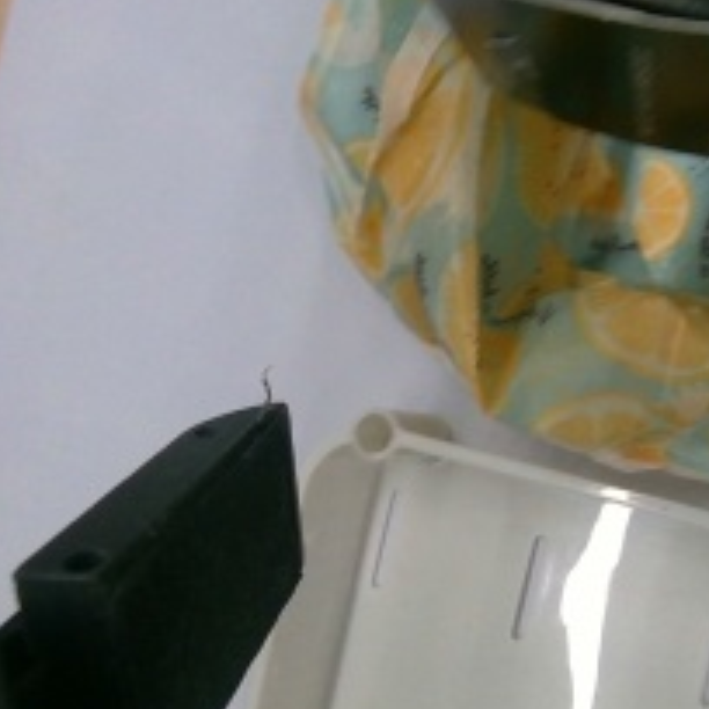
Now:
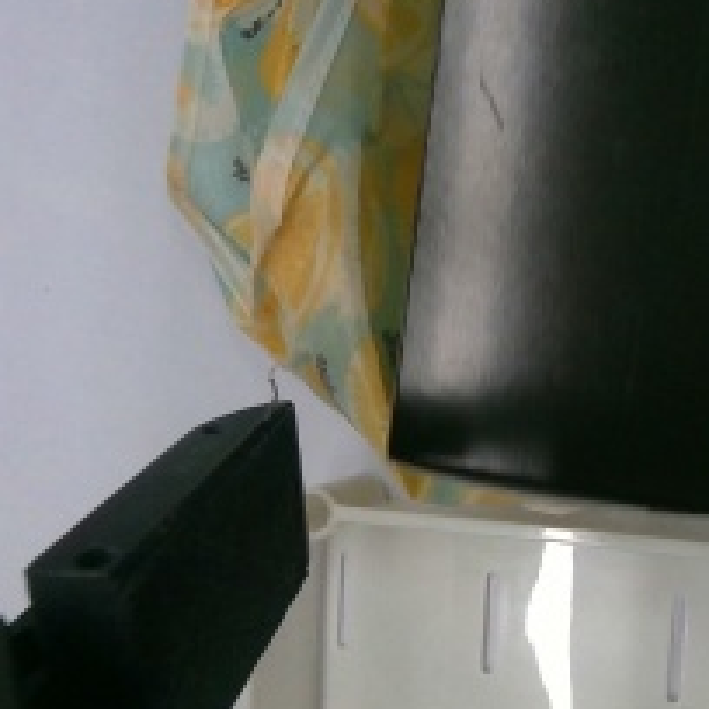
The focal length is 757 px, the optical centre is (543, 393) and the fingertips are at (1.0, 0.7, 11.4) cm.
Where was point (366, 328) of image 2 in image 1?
[471, 230]
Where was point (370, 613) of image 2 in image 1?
[409, 555]
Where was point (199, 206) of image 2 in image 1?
[325, 123]
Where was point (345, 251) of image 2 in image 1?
[465, 152]
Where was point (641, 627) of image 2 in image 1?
[686, 617]
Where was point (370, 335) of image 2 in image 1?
[473, 237]
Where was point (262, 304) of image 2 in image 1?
[367, 219]
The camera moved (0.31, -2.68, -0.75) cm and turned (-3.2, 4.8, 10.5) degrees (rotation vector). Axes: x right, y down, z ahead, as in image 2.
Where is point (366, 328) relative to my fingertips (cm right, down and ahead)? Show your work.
Match in image 1: (471, 230)
Lens distortion: small
Corrected for the turn = (471, 230) rotated by (3.2, -4.8, -10.5) degrees = (372, 205)
Shift in y = 205 - 328 = -123 px
Pixels from centre = 205 - 393 = -188 px
Depth = (focal length * move down - pixels from centre * move ahead) / shift = (757 * (-2.68) - (-188) * (-0.75)) / (-123) = (-2028.76 - 141) / (-123) = -2169.76 / (-123) = 17.6 cm
Right of the camera = (x - centre x) * depth / focal length = (366 - 543) * 17.6 / 757 = -4.1 cm
Down from the camera = (y - centre y) * depth / focal length = (328 - 393) * 17.6 / 757 = -1.5 cm
Offset = (right, down, depth) - fingertips = (-4.1, -1.5, 17.6) - (1.0, 0.7, 11.4) = (-5.1, -2.2, 6.2) cm
Would closing now pinch that exact spot? no
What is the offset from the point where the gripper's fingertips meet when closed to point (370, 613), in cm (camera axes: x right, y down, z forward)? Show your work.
Match in image 1: (409, 555)
Lens distortion: small
Corrected for the turn = (409, 555) rotated by (3.2, -4.8, -10.5) degrees = (373, 541)
Shift in y = 541 - 613 = -72 px
Pixels from centre = 541 - 393 = 148 px
Depth = (focal length * move down - pixels from centre * move ahead) / shift = (757 * (-2.68) - 148 * (-0.75)) / (-72) = (-2028.76 - (-111)) / (-72) = -1917.76 / (-72) = 26.6 cm
Right of the camera = (x - centre x) * depth / focal length = (370 - 543) * 26.6 / 757 = -6.1 cm
Down from the camera = (y - centre y) * depth / focal length = (613 - 393) * 26.6 / 757 = 7.7 cm
Offset = (right, down, depth) - fingertips = (-6.1, 7.7, 26.6) - (1.0, 0.7, 11.4) = (-7.1, 7.0, 15.2) cm
Would closing now pinch that exact spot? no
